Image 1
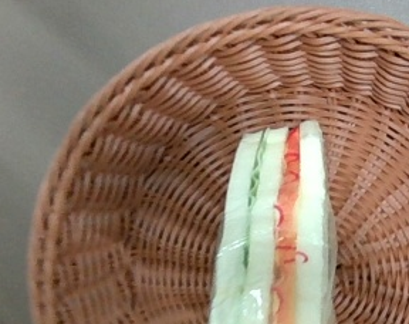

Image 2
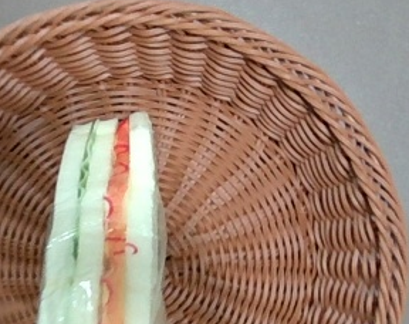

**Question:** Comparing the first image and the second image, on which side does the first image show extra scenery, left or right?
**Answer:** left

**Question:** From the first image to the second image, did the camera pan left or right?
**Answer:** right

